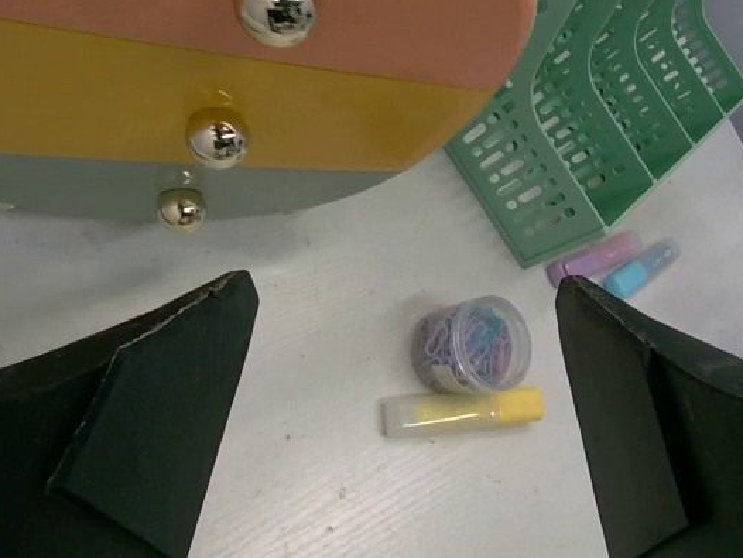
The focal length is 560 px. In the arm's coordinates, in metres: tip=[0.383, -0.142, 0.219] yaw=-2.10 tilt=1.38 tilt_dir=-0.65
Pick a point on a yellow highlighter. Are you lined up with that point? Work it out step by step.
Yellow highlighter: pixel (410, 416)
Going straight down, the gripper lands at: (230, 393)
Offset right in the picture ≈ 0.110 m
Offset up in the picture ≈ -0.005 m
Picture right, in the arm's axes = (cos(yaw), sin(yaw)) = (cos(-2.10), sin(-2.10)) = (-0.505, -0.863)
Picture up, in the arm's axes = (-sin(yaw), cos(yaw)) = (0.863, -0.505)
Move = offset right × picture right + offset up × picture up = 0.110 × (-0.505, -0.863) + (-0.005) × (0.863, -0.505) = (-0.060, -0.092) m
New position = tip + move = (0.383, -0.142) + (-0.060, -0.092) = (0.323, -0.234) m
Length of the move = √((-0.060)² + (-0.092)²) = 0.110 m
Lined up (within 0.02 m)? 0.110 ≥ 0.02, so no
